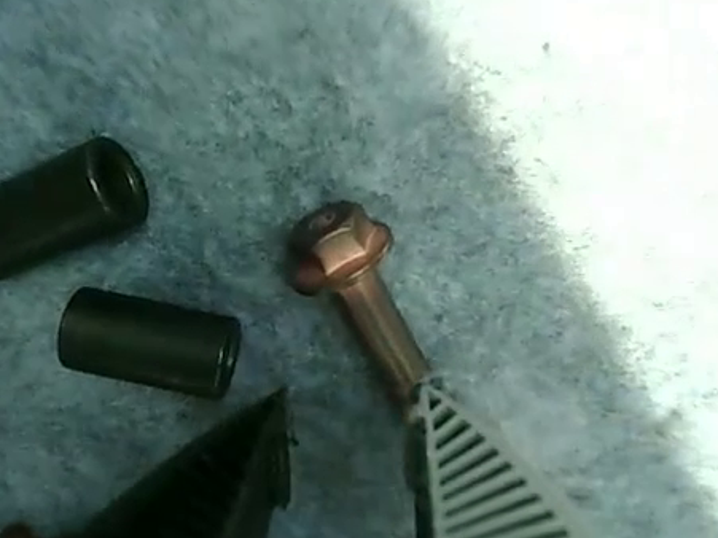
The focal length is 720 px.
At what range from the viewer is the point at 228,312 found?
0.495 ft

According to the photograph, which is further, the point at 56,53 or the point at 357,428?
the point at 357,428

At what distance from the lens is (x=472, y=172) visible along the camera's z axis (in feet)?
0.446

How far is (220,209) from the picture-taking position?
14.2 centimetres

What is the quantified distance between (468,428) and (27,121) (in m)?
0.100

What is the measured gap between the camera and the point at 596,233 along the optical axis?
139 millimetres

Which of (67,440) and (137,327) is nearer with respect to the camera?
(137,327)

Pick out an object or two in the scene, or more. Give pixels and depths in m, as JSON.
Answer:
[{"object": "copper bolt", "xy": [360, 290], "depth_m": 0.138}]

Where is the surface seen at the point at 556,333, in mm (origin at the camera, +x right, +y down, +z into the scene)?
(40, 13, 148)

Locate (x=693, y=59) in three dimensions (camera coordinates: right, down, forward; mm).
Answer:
(56, -35, 126)

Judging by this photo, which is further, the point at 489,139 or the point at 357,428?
the point at 357,428

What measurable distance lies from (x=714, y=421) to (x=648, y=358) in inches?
0.82

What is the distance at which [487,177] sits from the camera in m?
0.136

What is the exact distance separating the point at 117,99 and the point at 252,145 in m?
0.027

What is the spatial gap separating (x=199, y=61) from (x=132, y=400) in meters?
0.078

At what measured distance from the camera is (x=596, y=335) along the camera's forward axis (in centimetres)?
14.7

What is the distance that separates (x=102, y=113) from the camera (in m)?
0.136

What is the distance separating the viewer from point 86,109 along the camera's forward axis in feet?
0.445
